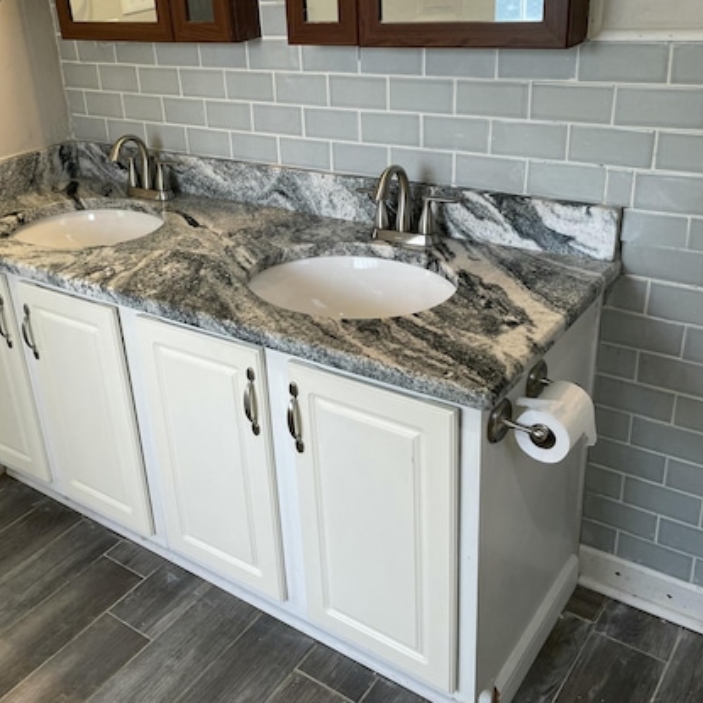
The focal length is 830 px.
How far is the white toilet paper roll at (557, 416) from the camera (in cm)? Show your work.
Edges: (555, 380), (555, 463)
Physical size: about 12.8 cm
Size in the image = 463 - 380 = 83 px
Distance = focal length * physical size / size in the image = 830 * 12.8 / 83 = 128.0 cm
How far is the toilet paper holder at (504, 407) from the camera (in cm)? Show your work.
Edges: (540, 361), (540, 448)
Physical size: about 13.4 cm
Size in the image = 448 - 361 = 87 px
Distance = focal length * physical size / size in the image = 830 * 13.4 / 87 = 127.8 cm
